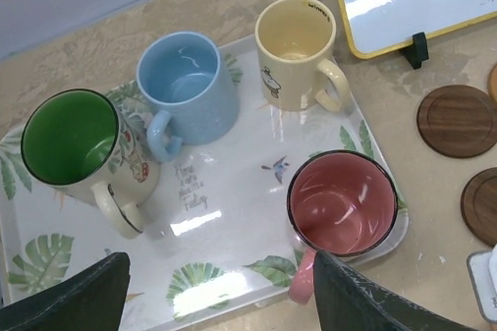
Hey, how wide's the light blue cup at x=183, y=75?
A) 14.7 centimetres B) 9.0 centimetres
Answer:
B) 9.0 centimetres
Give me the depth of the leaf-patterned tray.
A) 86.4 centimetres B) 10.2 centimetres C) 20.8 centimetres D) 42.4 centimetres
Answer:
D) 42.4 centimetres
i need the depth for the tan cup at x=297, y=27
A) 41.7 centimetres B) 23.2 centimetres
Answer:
A) 41.7 centimetres
